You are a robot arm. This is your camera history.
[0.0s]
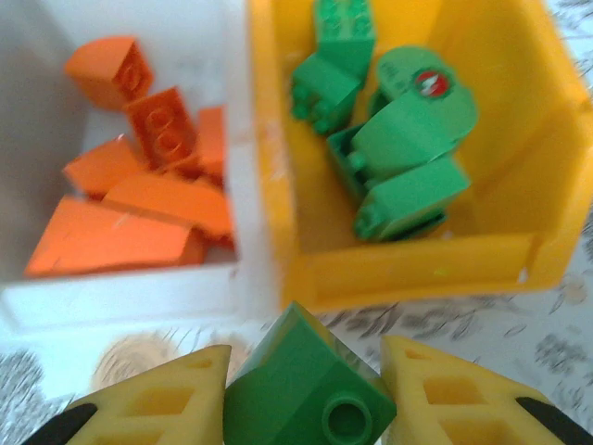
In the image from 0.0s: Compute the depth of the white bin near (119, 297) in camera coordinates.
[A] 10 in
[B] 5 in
B
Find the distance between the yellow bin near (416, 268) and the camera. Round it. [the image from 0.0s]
6 in.
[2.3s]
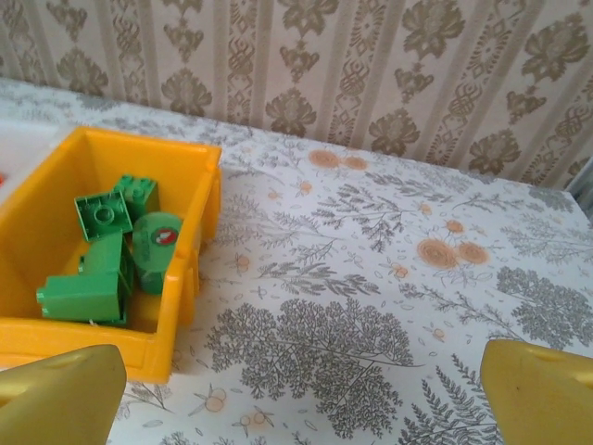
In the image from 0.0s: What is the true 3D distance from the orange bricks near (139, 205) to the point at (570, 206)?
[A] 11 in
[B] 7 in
B
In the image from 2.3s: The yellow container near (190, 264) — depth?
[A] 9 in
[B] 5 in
A
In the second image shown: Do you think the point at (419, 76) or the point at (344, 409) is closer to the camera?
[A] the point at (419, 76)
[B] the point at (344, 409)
B
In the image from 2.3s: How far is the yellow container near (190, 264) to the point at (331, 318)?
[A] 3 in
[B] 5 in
B
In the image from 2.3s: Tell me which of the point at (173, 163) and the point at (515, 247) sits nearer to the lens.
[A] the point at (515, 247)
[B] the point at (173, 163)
B
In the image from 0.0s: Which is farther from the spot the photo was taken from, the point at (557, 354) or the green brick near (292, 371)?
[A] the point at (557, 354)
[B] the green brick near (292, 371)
A
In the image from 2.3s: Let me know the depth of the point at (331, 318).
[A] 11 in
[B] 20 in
A
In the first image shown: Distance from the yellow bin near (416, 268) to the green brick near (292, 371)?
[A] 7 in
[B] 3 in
B
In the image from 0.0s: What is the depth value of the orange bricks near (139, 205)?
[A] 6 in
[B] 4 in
A
